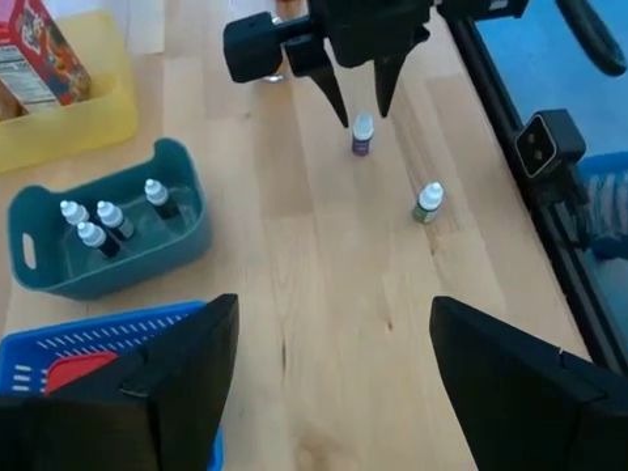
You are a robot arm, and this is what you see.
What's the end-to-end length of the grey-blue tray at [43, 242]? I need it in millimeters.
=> Approx. 162 millimeters
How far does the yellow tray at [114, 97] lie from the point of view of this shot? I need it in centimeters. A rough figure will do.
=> Approx. 39 centimeters
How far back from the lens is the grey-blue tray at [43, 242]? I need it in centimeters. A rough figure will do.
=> Approx. 37 centimeters
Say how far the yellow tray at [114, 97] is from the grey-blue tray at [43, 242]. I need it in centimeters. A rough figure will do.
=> Approx. 15 centimeters
